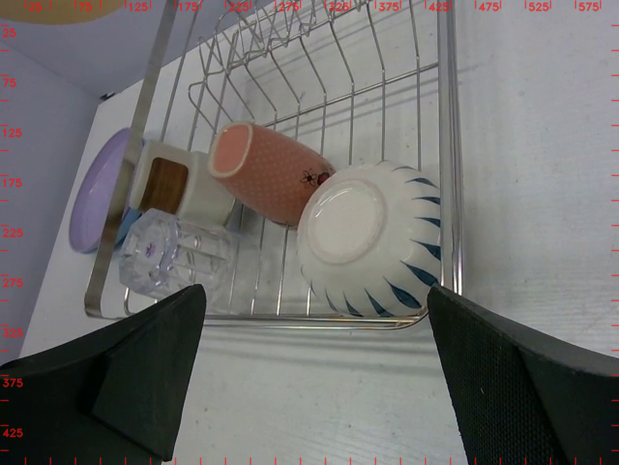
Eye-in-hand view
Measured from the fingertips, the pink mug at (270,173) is 130 mm away.
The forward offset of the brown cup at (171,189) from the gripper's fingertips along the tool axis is 158 mm.
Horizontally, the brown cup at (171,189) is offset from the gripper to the left.
